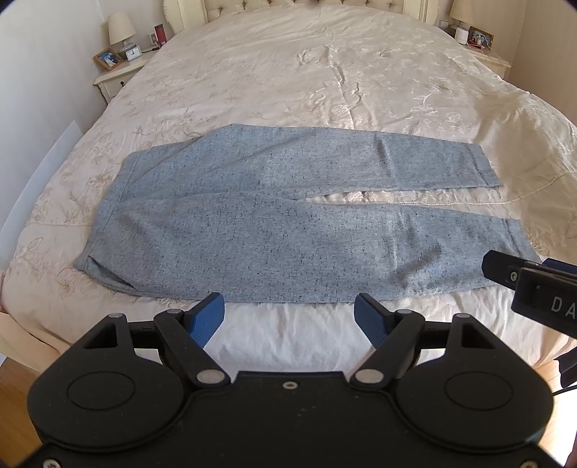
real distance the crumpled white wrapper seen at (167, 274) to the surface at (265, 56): No crumpled white wrapper visible
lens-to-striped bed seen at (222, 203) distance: Not in the image
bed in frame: Yes
